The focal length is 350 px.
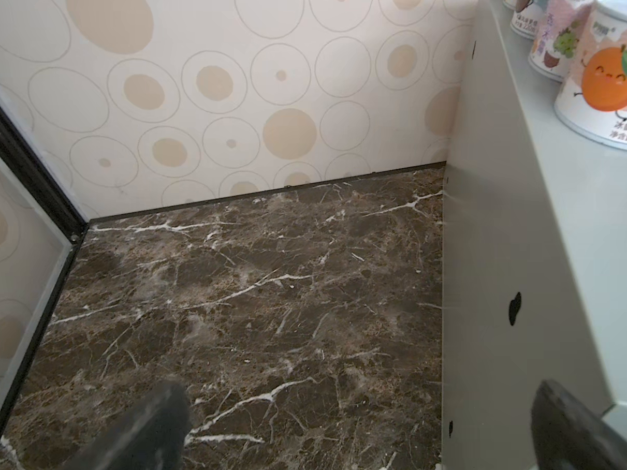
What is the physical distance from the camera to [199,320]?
1.821 feet

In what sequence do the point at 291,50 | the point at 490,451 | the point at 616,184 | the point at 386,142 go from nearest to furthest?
the point at 616,184 < the point at 490,451 < the point at 291,50 < the point at 386,142

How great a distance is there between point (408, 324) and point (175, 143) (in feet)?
1.668

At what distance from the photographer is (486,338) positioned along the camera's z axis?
0.260 m

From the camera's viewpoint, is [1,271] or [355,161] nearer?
[1,271]

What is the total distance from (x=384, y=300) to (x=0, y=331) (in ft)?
1.856

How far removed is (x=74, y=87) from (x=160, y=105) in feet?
0.390

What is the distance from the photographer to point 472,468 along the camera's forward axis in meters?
0.264

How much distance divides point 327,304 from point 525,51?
0.401m

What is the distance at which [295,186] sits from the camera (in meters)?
0.762

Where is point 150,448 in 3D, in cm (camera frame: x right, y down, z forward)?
(-3.6, 4.5, 8.9)

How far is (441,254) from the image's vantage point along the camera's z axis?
22.66 inches

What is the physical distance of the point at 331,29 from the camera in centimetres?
55.9

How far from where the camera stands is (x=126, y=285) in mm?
613

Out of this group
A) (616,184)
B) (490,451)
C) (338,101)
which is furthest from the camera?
(338,101)

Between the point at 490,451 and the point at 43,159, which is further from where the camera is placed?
the point at 43,159

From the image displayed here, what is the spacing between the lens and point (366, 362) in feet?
1.580

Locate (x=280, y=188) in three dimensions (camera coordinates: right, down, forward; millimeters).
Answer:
(-63, -94, 734)

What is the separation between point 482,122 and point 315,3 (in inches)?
13.48

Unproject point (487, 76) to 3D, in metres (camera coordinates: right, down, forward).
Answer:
(0.187, -0.158, 0.339)

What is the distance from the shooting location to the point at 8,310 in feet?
1.975

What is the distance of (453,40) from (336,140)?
28.2cm

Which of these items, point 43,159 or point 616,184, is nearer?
point 616,184
